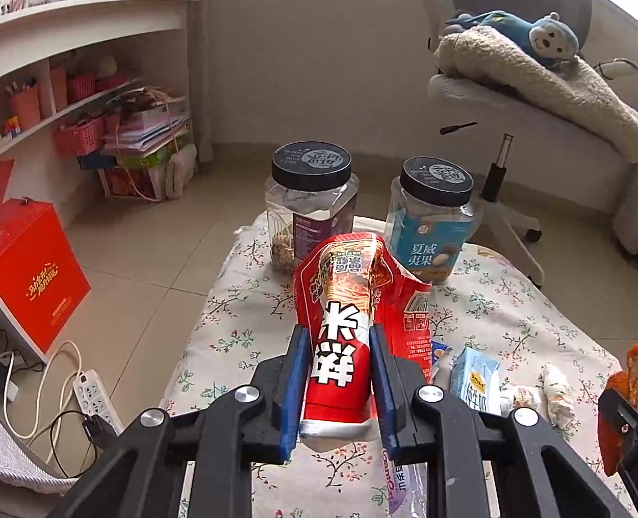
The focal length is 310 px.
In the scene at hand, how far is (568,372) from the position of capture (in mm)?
309

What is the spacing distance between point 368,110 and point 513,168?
678 millimetres

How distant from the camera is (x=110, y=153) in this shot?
90.1 centimetres

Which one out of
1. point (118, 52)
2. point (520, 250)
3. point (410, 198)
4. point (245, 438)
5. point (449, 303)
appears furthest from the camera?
point (118, 52)

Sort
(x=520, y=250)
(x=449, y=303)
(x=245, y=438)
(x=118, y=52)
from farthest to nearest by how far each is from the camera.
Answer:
(x=118, y=52), (x=520, y=250), (x=449, y=303), (x=245, y=438)

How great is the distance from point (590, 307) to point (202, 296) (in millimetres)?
1186

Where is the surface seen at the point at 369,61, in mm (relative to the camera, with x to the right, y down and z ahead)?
(177, -729, 985)

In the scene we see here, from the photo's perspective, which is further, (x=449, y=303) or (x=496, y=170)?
(x=496, y=170)

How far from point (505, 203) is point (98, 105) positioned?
1.702m

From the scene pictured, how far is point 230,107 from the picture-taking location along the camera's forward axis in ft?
3.812

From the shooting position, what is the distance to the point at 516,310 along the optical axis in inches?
15.46

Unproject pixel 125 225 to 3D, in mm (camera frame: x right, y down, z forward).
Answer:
(-690, -117, 964)

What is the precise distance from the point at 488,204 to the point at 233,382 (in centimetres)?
85.3

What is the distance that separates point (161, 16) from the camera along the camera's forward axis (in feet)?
2.333

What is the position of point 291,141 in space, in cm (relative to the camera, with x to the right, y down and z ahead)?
(-11.9, -48.8, 124.4)

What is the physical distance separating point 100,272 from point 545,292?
53.97 inches

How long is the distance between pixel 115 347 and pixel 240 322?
0.466 meters

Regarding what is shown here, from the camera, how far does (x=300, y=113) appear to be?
3.805 feet

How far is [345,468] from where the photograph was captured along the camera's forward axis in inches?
9.68

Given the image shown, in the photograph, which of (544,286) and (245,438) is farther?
(544,286)

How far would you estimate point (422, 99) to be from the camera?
41.22 inches

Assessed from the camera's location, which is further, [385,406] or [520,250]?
[520,250]

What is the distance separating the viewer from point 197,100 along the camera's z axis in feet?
3.459
